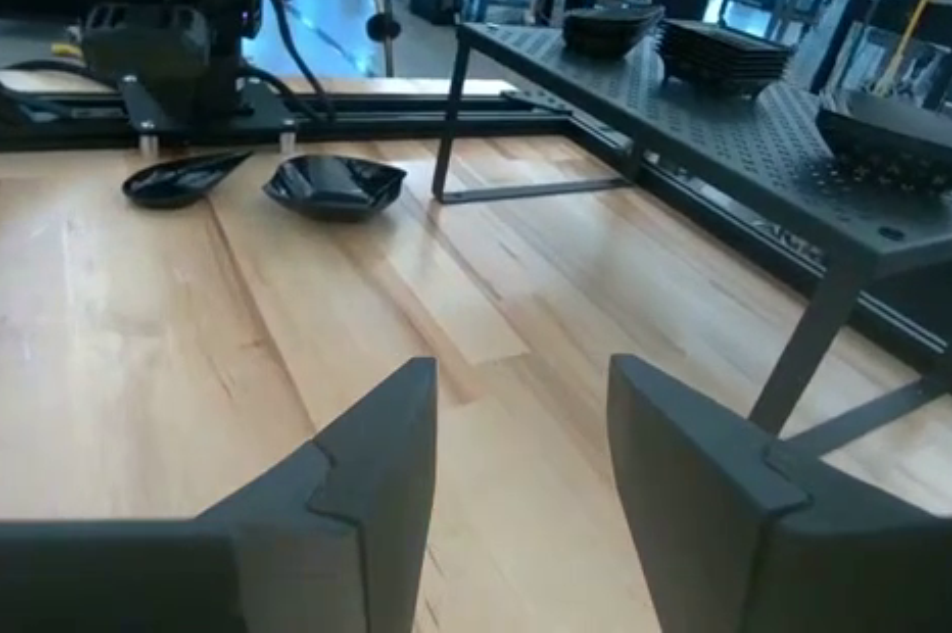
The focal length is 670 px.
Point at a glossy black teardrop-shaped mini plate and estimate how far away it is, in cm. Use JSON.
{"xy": [170, 184], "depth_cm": 45.2}
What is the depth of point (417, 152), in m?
0.61
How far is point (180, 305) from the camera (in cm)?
36.2
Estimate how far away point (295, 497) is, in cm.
6.1
